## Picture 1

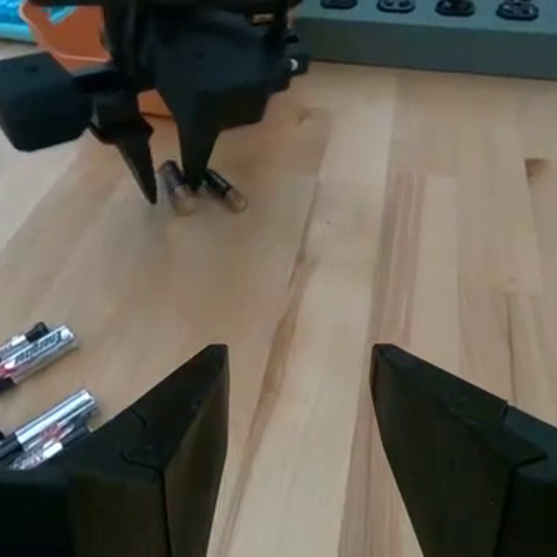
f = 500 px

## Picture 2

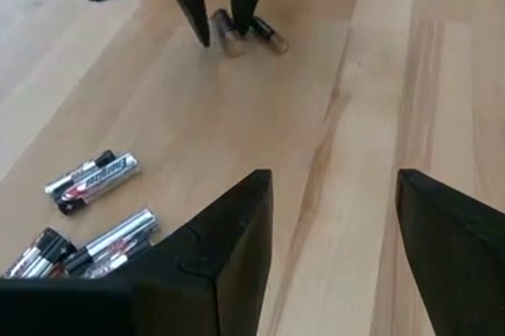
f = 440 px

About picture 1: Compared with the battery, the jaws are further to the right in the image.
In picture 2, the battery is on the left.
